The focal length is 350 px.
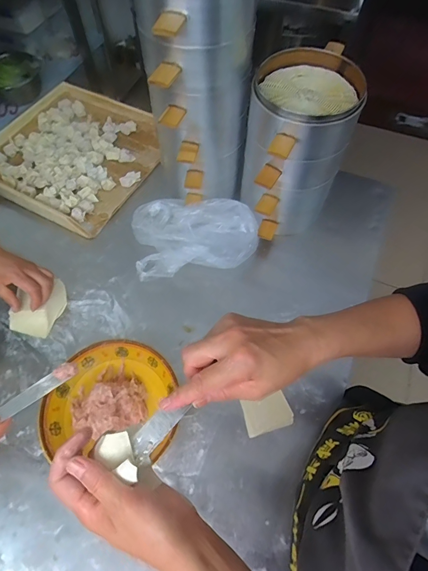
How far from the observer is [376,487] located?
26.0cm

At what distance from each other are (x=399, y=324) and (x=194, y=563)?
28.3 centimetres

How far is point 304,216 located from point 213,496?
0.534 metres

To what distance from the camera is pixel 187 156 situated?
60.8 centimetres

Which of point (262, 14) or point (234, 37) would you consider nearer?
point (234, 37)

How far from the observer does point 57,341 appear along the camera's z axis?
633mm

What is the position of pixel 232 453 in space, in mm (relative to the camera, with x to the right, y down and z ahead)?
(28, 264, 547)

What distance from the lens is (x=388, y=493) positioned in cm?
24.6

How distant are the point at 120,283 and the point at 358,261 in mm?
528

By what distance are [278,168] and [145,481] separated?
503mm

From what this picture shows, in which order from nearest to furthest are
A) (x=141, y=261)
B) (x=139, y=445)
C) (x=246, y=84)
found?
(x=139, y=445), (x=246, y=84), (x=141, y=261)

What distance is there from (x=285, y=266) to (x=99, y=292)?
42.4 cm

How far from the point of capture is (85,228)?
72.9 centimetres

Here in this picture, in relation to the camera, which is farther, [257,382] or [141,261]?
[141,261]

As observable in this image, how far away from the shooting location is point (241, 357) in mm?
281

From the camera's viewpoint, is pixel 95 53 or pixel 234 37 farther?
pixel 95 53

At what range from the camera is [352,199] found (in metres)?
0.772

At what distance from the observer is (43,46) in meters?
1.609

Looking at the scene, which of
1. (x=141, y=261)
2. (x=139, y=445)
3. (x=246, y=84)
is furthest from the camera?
(x=141, y=261)

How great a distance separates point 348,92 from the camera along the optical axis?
1.880 ft

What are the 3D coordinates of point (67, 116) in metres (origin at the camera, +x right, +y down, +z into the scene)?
(-0.364, -0.419, 0.867)

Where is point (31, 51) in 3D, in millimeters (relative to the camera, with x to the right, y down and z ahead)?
(-830, -1065, 1585)

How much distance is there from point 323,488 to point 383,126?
1757mm
